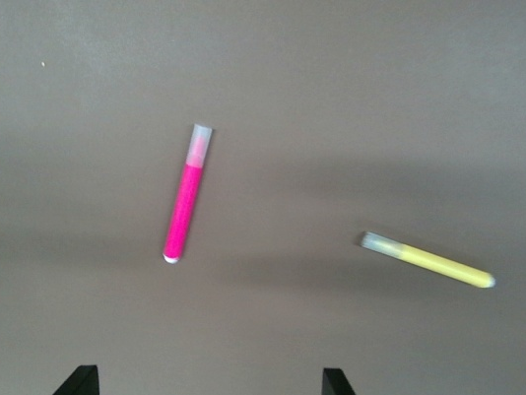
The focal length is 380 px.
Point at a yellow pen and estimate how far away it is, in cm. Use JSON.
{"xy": [428, 262], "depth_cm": 36.3}
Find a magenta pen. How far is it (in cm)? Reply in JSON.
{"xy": [187, 197], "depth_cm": 34.9}
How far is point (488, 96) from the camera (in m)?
0.320
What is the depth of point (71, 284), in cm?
39.5
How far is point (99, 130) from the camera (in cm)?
34.1
